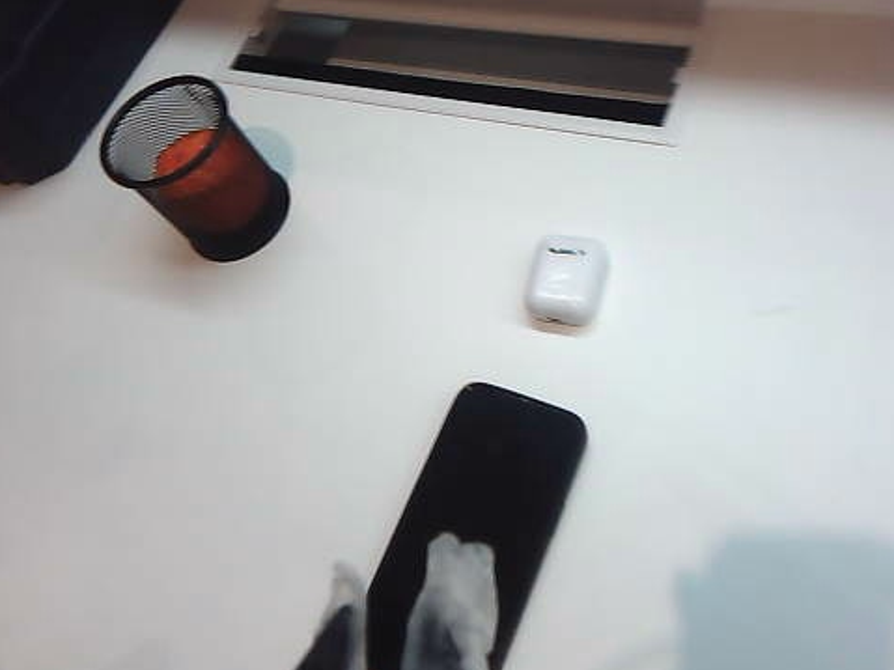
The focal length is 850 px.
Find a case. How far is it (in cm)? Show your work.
Location: (568, 277)
Edge pixels: (560, 323), (574, 238)
Span in pixels = sqrt((574 - 560)**2 + (323 - 238)**2) = 86 px
Actual span ~ 5.3 cm
Distance = focal length * actual span / span in pixels = 850 * 5.3 / 86 = 52.4 cm
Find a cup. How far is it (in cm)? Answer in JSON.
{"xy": [193, 165], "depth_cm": 53.4}
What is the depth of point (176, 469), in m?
0.539
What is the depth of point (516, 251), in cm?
54.7
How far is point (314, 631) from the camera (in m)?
0.462
